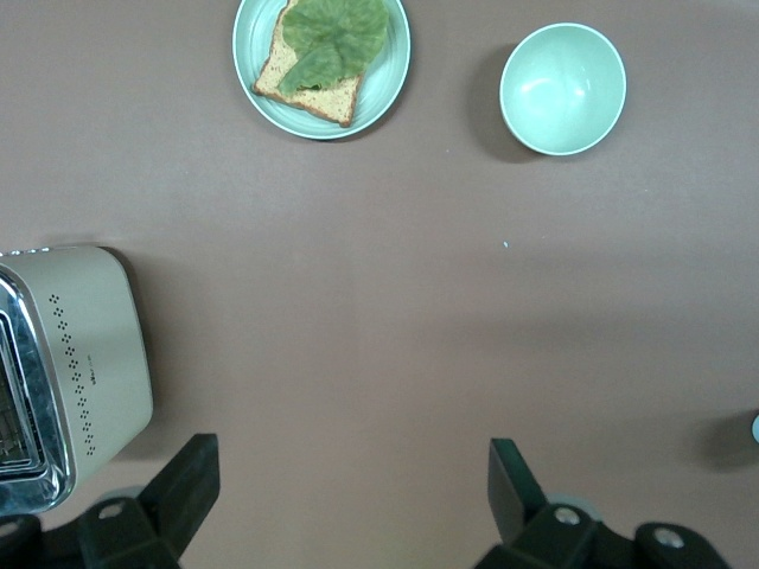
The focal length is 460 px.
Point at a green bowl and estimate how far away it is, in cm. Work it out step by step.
Position in the image: (562, 80)
Edges: (501, 88), (625, 88)
Size in pixels = 625 - 501 = 124 px
Actual size ≈ 13.4 cm
Depth = focal length * actual size / size in pixels = 460 * 13.4 / 124 = 49.7 cm
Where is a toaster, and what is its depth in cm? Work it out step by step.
Position in the image: (75, 378)
Edges: (76, 247), (76, 486)
Size in pixels = 486 - 247 = 239 px
Actual size ≈ 25.6 cm
Depth = focal length * actual size / size in pixels = 460 * 25.6 / 239 = 49.3 cm
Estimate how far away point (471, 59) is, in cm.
53.4
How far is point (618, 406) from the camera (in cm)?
60.4
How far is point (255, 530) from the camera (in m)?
0.637
